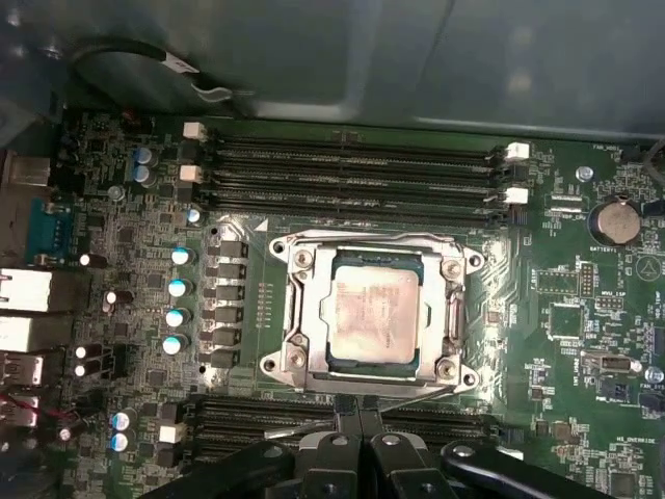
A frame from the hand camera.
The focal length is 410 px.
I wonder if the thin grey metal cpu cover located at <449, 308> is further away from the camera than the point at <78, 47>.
yes
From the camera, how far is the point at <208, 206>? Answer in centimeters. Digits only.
20
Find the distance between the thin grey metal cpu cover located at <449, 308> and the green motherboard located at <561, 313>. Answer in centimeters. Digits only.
6
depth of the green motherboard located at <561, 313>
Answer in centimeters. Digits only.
20
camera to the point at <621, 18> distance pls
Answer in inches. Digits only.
5
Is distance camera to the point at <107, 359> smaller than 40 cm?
yes
